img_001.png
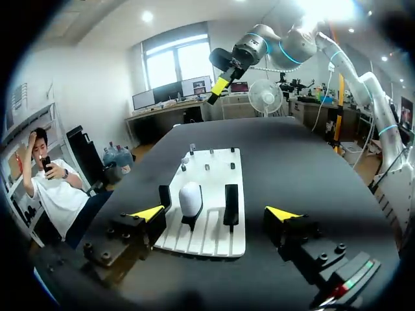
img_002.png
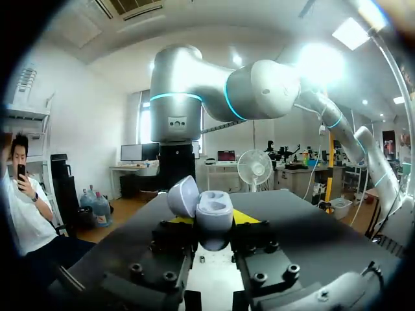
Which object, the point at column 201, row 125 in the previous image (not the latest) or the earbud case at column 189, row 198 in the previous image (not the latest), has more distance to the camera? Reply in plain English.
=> The point at column 201, row 125 in the previous image (not the latest).
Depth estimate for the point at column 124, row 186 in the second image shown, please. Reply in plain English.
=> The camera is 253.8 cm from the point at column 124, row 186 in the second image shown.
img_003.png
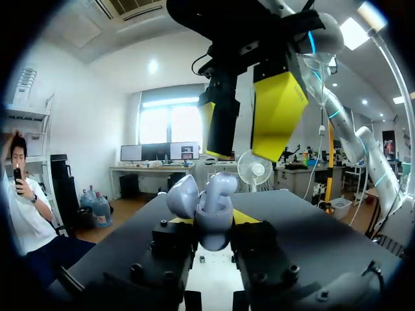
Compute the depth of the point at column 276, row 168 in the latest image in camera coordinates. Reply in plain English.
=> Its depth is about 164.9 cm.
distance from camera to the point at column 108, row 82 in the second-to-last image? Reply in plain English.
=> The point at column 108, row 82 in the second-to-last image sits about 189.4 cm away.
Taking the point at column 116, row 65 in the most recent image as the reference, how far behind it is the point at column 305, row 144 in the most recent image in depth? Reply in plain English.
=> 110.8 cm farther.
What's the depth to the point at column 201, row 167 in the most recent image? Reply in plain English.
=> 261.8 cm.
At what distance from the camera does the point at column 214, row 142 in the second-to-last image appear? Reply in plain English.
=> Roughly 282.3 cm from the viewpoint.
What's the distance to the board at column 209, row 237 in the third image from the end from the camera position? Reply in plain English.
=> 17.1 cm.
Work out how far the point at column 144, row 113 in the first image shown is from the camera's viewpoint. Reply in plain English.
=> Estimated at 218.7 cm.
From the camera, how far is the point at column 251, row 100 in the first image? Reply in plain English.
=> Roughly 113.5 cm from the viewpoint.
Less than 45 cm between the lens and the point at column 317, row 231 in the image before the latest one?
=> Yes
